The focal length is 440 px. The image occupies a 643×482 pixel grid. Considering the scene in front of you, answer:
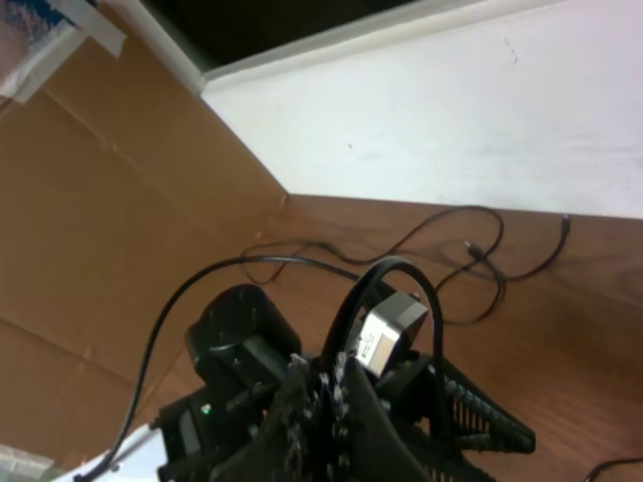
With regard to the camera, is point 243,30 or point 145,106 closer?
point 243,30

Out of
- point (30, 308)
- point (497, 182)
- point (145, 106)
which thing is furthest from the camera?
point (145, 106)

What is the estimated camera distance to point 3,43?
746mm

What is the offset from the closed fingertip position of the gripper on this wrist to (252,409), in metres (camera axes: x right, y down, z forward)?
(-0.048, 0.086, 0.217)

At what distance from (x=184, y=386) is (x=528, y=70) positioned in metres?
0.879

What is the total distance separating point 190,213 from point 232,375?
0.773m

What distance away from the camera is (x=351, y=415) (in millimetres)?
70

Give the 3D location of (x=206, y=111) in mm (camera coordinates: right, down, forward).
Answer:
(-268, -303, 1011)

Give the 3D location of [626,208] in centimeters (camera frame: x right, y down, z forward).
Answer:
(43.5, -4.7, 61.8)

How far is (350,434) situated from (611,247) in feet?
2.250

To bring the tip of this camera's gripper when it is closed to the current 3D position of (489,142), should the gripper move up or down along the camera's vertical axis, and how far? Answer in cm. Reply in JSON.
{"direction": "up", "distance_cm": 18.1}

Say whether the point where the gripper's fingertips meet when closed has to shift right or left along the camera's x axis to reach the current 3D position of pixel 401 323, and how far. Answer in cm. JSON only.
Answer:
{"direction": "right", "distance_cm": 4.8}

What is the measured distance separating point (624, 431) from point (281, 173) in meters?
0.859

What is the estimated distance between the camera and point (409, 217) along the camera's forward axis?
883mm

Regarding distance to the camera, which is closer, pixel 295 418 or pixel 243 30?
pixel 295 418

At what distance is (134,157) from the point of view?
0.918m

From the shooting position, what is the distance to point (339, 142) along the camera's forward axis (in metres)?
0.861

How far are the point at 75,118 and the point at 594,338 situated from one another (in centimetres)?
94.7

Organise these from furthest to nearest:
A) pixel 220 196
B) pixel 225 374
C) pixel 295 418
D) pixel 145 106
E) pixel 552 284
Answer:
pixel 220 196, pixel 145 106, pixel 552 284, pixel 225 374, pixel 295 418

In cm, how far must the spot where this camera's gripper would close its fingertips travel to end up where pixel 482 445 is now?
25.1

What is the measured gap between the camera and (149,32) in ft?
2.964

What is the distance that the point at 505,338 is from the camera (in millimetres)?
626

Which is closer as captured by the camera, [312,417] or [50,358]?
[312,417]

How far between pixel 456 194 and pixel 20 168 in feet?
2.634

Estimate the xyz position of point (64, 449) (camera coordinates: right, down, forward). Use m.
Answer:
(-0.539, 0.437, 0.901)

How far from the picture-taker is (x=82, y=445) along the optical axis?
923mm

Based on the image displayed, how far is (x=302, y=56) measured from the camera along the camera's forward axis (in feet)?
2.315
